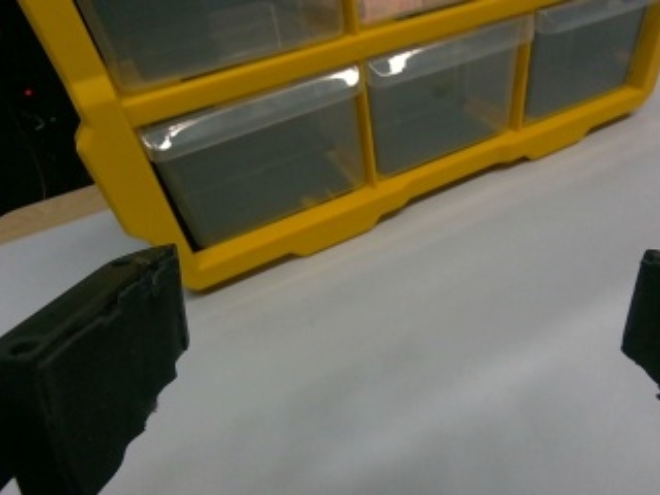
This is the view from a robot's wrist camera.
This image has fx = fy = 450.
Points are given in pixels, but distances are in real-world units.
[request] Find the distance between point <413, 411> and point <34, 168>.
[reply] 135.8 centimeters
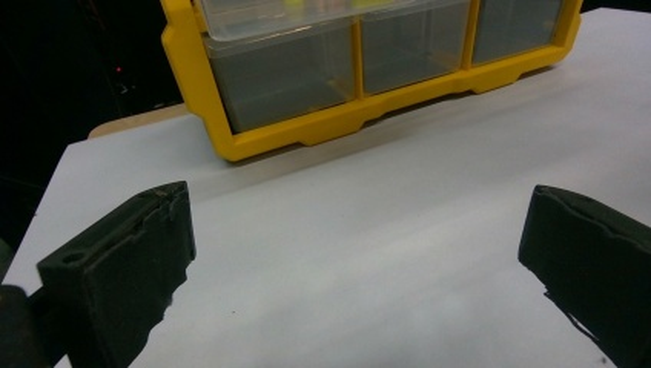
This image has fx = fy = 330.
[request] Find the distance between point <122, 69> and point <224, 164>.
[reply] 155.5 centimeters
